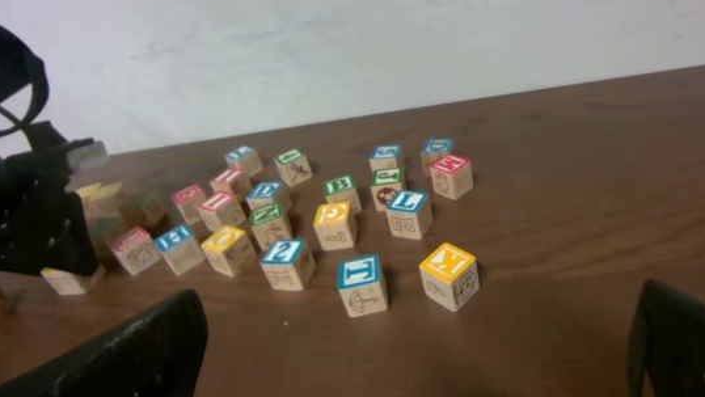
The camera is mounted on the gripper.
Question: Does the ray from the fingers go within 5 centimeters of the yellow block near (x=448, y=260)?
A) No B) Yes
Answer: A) No

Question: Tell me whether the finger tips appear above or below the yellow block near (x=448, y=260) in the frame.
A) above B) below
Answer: B) below

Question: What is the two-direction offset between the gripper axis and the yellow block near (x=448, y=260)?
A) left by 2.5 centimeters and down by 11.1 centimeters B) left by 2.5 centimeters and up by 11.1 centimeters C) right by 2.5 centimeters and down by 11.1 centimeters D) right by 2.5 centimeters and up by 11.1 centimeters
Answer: C) right by 2.5 centimeters and down by 11.1 centimeters

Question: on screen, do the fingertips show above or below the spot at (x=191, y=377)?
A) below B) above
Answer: B) above

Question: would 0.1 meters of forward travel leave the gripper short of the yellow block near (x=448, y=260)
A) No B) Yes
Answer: B) Yes

